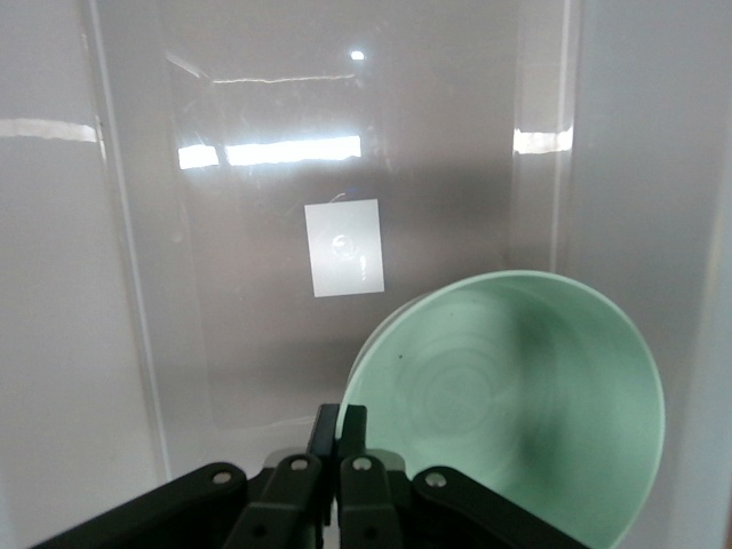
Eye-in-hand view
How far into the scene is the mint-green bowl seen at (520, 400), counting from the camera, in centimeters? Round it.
21
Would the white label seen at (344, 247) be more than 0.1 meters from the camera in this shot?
yes
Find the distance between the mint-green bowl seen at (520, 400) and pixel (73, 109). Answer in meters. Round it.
0.24
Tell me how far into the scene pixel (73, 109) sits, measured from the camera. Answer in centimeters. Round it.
20
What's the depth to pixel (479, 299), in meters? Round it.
0.20
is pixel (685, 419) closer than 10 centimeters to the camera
no
